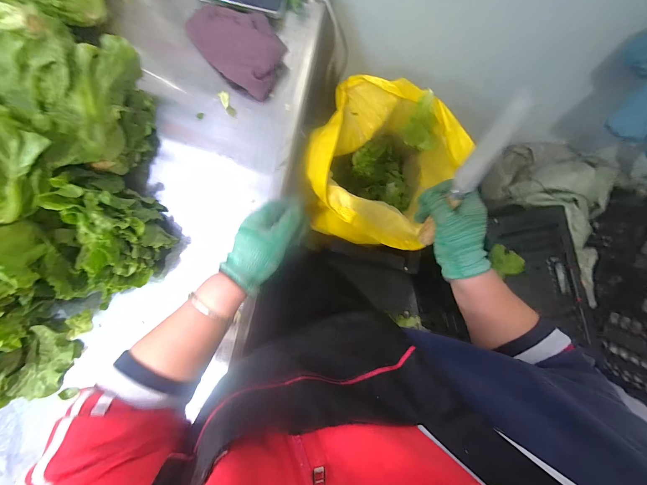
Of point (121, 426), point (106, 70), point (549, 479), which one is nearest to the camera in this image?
point (549, 479)

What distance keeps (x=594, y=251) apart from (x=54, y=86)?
4.023 feet

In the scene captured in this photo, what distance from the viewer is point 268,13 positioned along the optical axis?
492 millimetres

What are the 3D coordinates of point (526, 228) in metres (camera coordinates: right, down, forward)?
(0.591, -0.041, 0.801)

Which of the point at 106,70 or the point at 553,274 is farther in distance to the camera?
the point at 553,274

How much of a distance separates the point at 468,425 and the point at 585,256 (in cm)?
87.5

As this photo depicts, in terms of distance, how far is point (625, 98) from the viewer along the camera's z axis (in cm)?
55.3

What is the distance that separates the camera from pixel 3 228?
0.348m

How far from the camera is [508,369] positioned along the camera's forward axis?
0.238 m

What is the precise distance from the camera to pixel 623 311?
78.6 cm

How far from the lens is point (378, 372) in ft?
0.777

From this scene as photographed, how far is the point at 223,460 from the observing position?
7.20 inches

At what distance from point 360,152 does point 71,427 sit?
79.4cm

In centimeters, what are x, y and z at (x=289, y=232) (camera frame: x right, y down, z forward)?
(-4.0, -1.2, 32.5)

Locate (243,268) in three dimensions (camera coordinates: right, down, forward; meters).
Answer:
(-0.087, 0.028, 0.300)

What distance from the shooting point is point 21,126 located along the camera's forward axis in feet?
1.001

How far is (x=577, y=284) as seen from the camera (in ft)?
2.387

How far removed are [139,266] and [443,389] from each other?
0.411 metres

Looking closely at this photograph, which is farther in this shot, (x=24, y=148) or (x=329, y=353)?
(x=24, y=148)

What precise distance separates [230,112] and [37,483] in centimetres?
50.0

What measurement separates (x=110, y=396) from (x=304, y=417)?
17.6 cm

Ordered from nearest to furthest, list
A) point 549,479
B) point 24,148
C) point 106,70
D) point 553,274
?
point 549,479, point 24,148, point 106,70, point 553,274

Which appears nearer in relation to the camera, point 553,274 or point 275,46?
point 275,46
